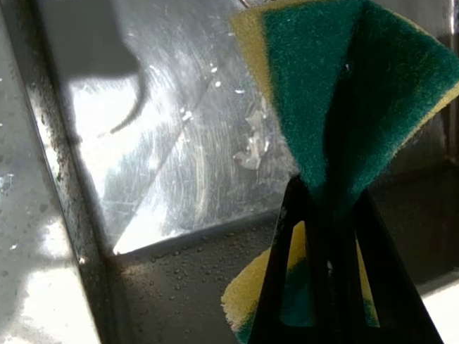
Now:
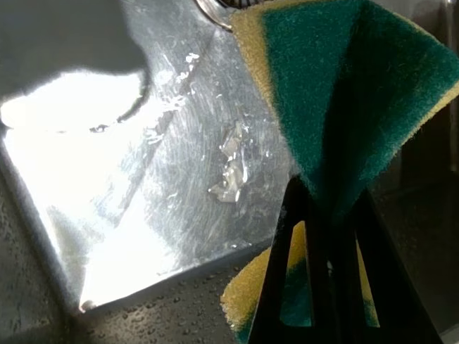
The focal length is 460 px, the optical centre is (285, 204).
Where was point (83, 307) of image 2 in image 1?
[116, 251]
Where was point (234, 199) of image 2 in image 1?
[255, 166]
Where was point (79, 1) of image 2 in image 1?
out of view
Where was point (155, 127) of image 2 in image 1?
[191, 95]
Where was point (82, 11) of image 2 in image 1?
out of view
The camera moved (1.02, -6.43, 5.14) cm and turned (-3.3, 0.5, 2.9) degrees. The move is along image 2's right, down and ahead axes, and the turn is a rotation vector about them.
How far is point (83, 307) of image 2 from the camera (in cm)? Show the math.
Match in image 1: (116, 251)
Lens distortion: small
Corrected for the turn = (116, 251) rotated by (3.3, -0.5, -2.9) degrees = (114, 233)
Shift in y = 233 - 307 = -74 px
Pixels from centre = 233 - 204 = 29 px
Depth = (focal length * move down - pixels from centre * move ahead) / shift = (460 * (-6.43) - 29 * 5.14) / (-74) = (-2957.8 - 149.06) / (-74) = -3106.86 / (-74) = 42.0 cm
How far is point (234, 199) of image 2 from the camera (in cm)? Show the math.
Match in image 1: (255, 166)
Lens distortion: small
Corrected for the turn = (255, 166) rotated by (3.3, -0.5, -2.9) degrees = (248, 141)
Shift in y = 141 - 199 = -58 px
Pixels from centre = 141 - 204 = -63 px
Depth = (focal length * move down - pixels from centre * move ahead) / shift = (460 * (-6.43) - (-63) * 5.14) / (-58) = (-2957.8 - (-323.82)) / (-58) = -2633.98 / (-58) = 45.4 cm
